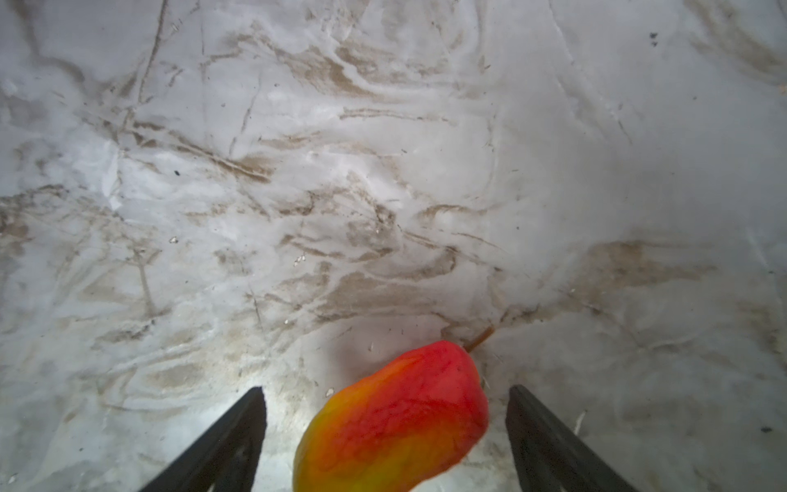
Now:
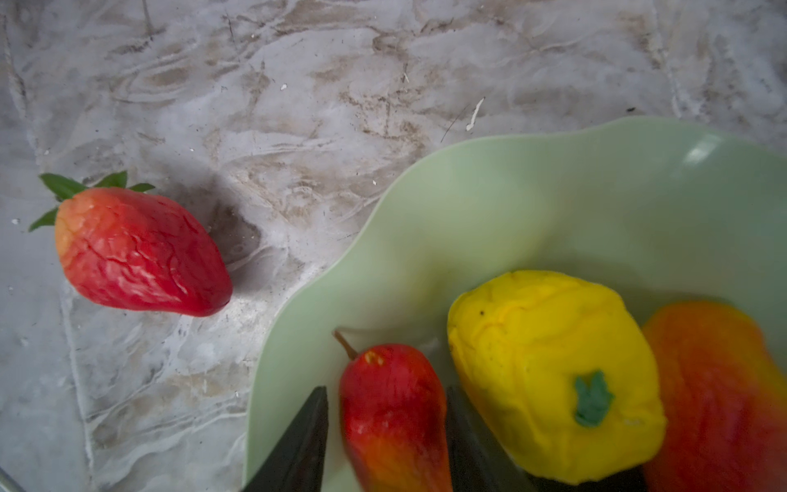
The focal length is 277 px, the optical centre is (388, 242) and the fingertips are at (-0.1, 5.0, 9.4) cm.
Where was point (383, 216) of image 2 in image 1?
out of view
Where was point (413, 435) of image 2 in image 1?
out of view
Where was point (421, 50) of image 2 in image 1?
[503, 346]
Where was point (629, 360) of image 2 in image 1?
out of view
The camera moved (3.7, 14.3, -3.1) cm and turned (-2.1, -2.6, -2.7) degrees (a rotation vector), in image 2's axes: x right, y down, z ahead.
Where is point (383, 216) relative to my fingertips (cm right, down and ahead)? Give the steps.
Match in image 1: out of view, so can't triangulate
Depth by eye ≈ 8.7 cm
Right of the camera = (x − centre x) × depth / focal length = (383 − 388) × 8.7 / 277 = -0.2 cm
Down from the camera = (y − centre y) × depth / focal length = (216 − 242) × 8.7 / 277 = -0.8 cm
From the fingertips = (right, down, depth) − fingertips = (-0.2, -0.8, 8.7) − (-0.1, 5.0, 9.4) = (-0.1, -5.8, -0.7) cm
Would the fingertips close on that exact spot? no
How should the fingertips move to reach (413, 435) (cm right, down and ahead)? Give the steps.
Match in image 1: out of view, so can't triangulate
Depth by eye ≈ 8.6 cm
Right of the camera ≈ 0.8 cm
Down from the camera ≈ 5.6 cm
From the fingertips = (right, down, depth) − fingertips = (0.8, 5.6, 8.6) − (-0.1, 5.0, 9.4) = (0.9, 0.6, -0.8) cm
Would the fingertips close on that exact spot? yes
